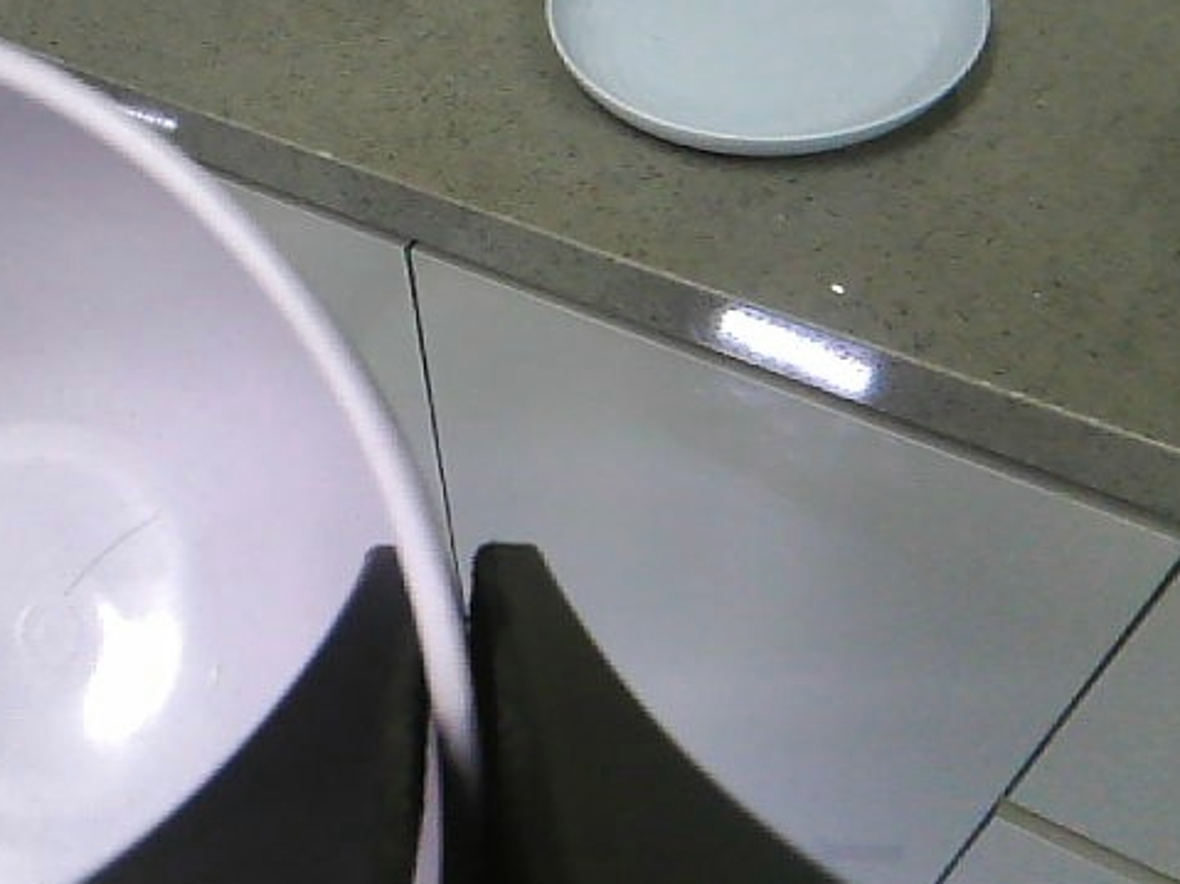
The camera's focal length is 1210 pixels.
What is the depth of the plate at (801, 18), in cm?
60.6
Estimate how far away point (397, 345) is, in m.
0.75
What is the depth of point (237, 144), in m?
0.66
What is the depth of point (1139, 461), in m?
0.49
